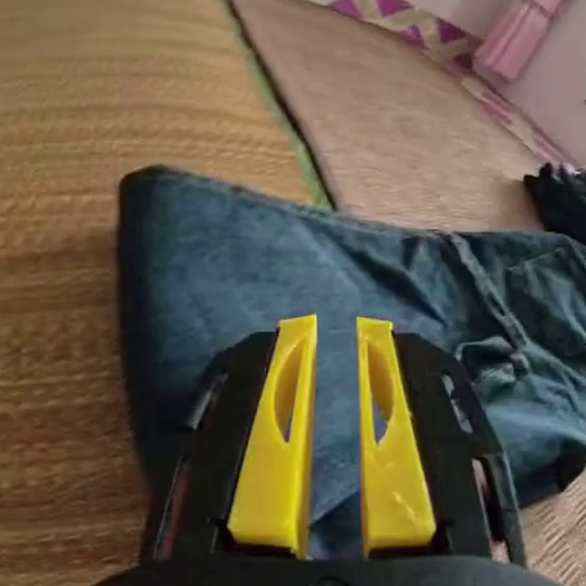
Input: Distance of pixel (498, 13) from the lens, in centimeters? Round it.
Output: 229 cm.
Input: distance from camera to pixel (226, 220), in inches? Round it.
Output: 15 in.
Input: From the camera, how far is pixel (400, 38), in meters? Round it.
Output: 2.32 m.
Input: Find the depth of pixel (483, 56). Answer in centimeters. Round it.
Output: 238 cm.
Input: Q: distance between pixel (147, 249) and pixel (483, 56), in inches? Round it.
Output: 128 in.
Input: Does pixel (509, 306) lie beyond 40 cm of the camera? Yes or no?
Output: Yes.
